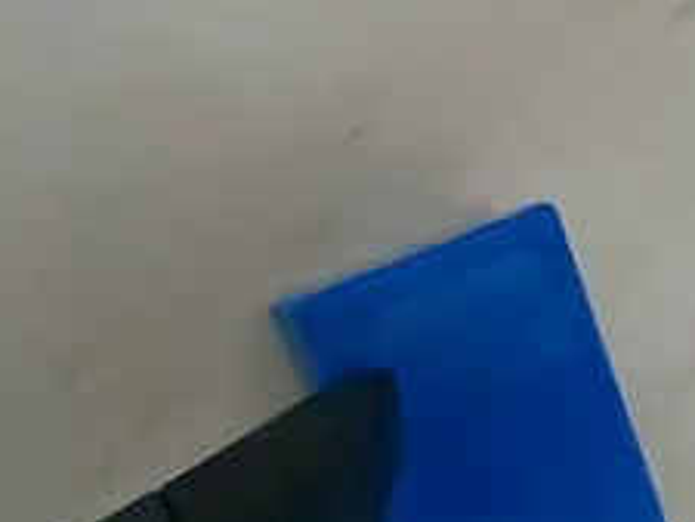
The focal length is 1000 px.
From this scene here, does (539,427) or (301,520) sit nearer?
(301,520)

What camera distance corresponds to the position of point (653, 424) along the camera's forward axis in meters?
0.141

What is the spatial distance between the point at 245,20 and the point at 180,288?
3.4 centimetres

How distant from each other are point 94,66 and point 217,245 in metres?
0.025

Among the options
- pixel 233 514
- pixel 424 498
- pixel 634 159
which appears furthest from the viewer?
pixel 634 159

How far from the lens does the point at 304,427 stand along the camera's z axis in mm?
92

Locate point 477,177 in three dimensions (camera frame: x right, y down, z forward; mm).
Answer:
(18, -11, 136)

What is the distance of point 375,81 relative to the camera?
0.436 ft

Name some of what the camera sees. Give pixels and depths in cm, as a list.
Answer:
- blue block [501, 483]: 11.9 cm

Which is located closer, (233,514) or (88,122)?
(233,514)

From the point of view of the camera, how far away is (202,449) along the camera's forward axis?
4.92 inches

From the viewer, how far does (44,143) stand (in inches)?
4.82

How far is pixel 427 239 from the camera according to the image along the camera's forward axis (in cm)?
13.4

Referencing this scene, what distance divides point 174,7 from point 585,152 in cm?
5.8

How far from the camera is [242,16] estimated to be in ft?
0.423

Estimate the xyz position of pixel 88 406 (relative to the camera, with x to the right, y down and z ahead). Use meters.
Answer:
(-0.029, 0.017, 0.122)

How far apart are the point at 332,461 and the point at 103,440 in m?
0.045

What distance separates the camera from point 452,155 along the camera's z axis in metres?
0.135
